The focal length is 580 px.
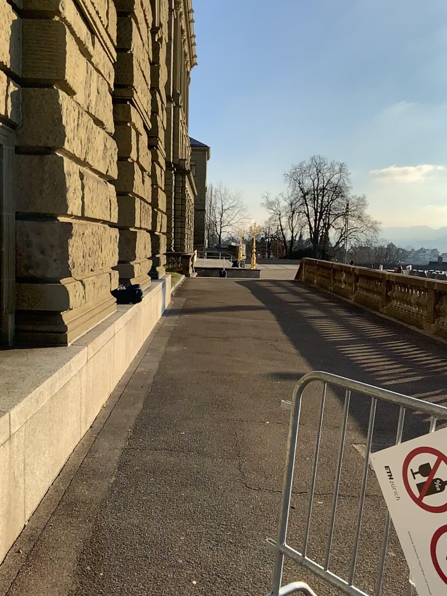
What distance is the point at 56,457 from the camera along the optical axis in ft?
11.3

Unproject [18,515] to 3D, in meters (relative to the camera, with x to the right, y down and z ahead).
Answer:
(-1.03, 1.09, 2.92)

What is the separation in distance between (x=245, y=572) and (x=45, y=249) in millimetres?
2862

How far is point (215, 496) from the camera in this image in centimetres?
364

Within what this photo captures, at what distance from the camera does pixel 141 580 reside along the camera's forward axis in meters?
2.75

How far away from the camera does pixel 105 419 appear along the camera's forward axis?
4.92 meters

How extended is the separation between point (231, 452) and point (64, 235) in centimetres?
214

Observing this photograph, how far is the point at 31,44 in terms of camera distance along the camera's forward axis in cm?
437

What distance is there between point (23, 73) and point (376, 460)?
380cm

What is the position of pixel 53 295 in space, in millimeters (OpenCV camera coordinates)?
(-1361, -16, 4645)

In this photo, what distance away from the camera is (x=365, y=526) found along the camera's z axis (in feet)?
10.9

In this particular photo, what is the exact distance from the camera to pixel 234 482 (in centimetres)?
385

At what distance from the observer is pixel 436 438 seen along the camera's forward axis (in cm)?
198

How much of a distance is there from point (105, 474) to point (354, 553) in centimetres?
167

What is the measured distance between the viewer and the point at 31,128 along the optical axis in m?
4.49

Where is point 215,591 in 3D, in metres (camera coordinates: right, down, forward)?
(-0.04, 1.36, 2.71)
